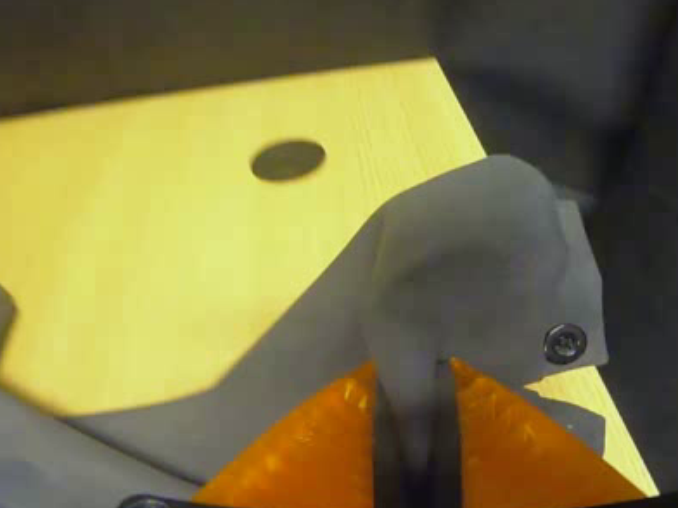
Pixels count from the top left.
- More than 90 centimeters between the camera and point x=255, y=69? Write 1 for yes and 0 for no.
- 0
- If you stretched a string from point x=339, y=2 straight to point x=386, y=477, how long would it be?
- 40.5 centimeters
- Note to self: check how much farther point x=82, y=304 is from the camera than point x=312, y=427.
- 16.3 centimeters
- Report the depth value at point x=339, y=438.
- 11.4 centimeters
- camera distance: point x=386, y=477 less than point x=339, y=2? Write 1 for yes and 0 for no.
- 1
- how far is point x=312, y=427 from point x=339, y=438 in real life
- 0.8 centimeters
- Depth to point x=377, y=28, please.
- 42.3 centimeters
